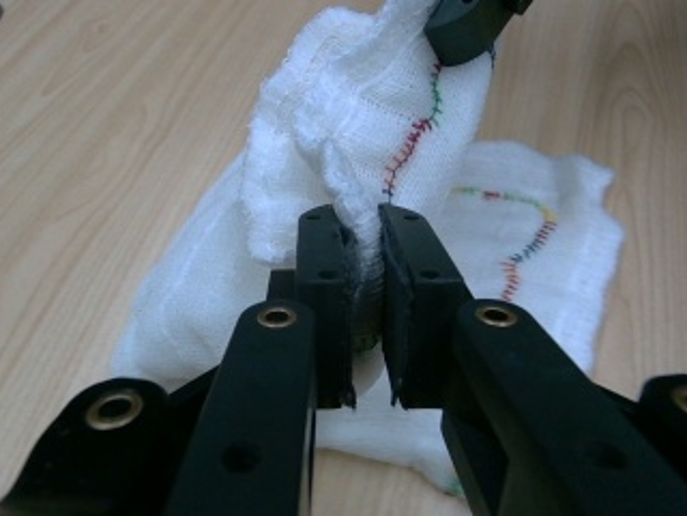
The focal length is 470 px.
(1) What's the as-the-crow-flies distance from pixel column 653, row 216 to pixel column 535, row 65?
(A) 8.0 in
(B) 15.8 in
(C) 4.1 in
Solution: C
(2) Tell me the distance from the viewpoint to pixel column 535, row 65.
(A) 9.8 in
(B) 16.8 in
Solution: A
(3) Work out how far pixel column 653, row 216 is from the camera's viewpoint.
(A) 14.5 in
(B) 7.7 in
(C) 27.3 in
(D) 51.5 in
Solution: B
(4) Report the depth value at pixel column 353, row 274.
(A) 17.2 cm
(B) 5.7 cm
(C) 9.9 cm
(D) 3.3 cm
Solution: C
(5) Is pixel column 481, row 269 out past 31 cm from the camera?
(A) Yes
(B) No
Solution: B
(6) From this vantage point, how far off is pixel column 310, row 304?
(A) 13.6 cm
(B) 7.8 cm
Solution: B
